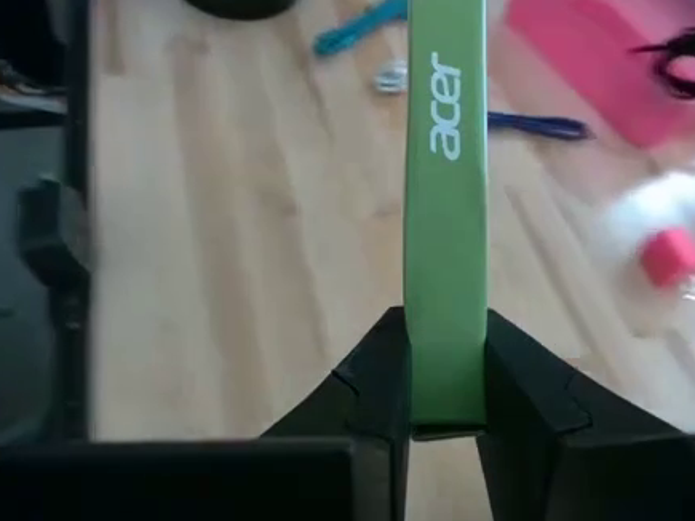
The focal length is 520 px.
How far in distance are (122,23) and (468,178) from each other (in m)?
0.511

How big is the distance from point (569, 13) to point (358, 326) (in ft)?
1.272

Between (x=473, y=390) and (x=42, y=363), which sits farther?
(x=42, y=363)

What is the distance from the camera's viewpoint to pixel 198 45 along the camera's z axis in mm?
499

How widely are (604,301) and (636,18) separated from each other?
42.5 centimetres

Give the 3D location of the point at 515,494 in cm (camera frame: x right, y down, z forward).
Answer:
(2.4, 3.4, 7.4)

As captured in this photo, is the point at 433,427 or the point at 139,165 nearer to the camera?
the point at 433,427

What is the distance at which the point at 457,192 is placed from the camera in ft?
0.318

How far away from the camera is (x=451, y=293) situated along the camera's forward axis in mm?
93

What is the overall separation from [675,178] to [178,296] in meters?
0.462

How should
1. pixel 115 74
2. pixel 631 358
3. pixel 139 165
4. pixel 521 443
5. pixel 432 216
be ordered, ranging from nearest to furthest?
pixel 521 443 → pixel 432 216 → pixel 631 358 → pixel 139 165 → pixel 115 74

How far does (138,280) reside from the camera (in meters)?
0.361

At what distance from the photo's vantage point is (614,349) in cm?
37.0

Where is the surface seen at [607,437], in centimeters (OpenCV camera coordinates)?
(2.9, 2.0, 5.6)

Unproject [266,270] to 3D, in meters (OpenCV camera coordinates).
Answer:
(-0.056, 0.007, 0.376)

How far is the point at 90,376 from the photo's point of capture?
1.055ft

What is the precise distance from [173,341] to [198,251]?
69mm

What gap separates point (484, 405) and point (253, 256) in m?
0.309

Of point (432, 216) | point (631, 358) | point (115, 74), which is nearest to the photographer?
point (432, 216)

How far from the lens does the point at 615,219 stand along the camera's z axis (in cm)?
44.2

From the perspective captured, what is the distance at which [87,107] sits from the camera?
1.445 ft

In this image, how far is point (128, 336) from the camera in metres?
0.339

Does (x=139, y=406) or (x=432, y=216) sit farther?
(x=139, y=406)
